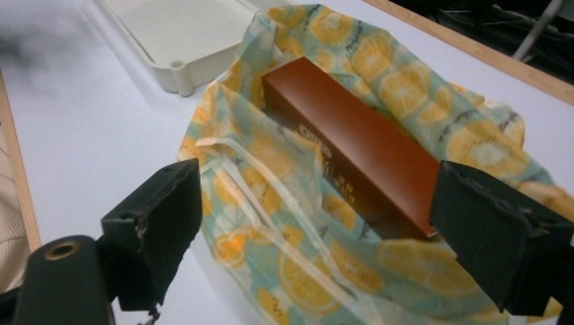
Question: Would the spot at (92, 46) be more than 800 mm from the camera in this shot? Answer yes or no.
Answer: no

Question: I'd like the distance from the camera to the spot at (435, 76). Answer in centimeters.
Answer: around 23 cm

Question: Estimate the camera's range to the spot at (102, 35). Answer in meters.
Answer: around 0.41 m

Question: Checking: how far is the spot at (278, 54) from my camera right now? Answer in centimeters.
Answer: around 27 cm

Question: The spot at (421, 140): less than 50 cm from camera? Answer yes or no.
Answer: yes

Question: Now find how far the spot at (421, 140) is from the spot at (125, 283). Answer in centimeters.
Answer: around 22 cm

